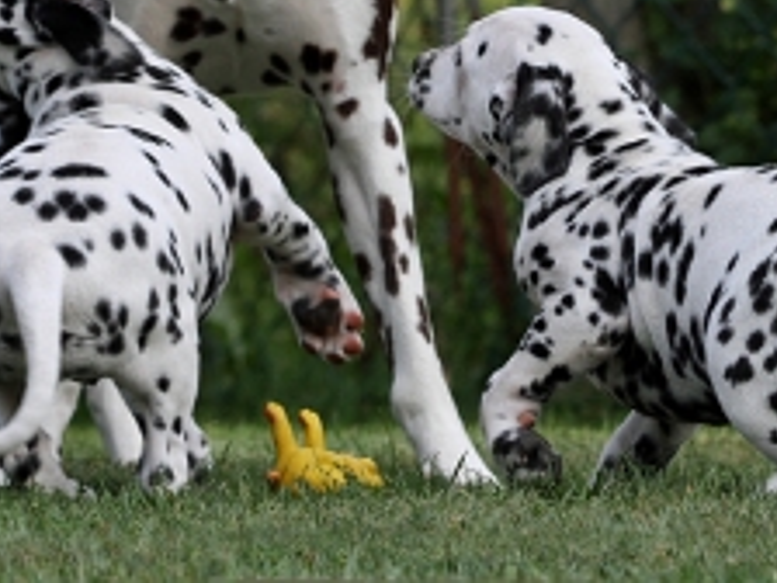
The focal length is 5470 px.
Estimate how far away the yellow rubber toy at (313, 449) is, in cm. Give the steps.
Edges: (267, 478), (383, 478)
Actual span ≈ 23.3 cm
Apparent span = 383 - 267 = 116 px
Distance from the camera = focal length × actual span / apparent span = 5470 × 23.3 / 116 = 1098.7 cm
